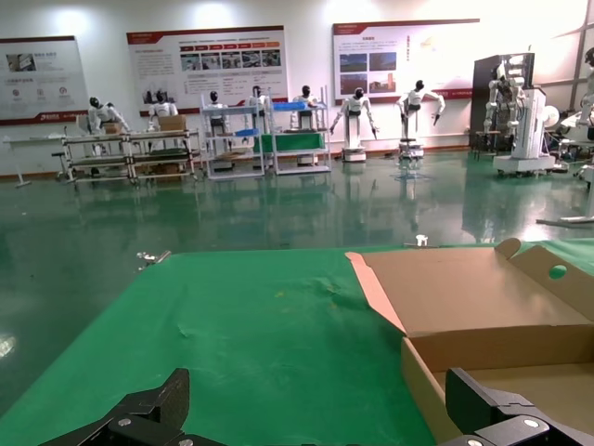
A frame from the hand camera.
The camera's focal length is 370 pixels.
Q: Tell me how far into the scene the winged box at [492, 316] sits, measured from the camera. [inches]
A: 18.5 inches
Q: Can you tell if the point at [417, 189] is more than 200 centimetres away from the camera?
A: yes
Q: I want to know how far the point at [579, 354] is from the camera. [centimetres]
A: 44.4 centimetres
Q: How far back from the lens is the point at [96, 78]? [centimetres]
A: 549.9 centimetres
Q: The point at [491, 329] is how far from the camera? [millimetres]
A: 433 millimetres
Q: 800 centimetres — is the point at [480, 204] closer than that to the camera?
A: yes
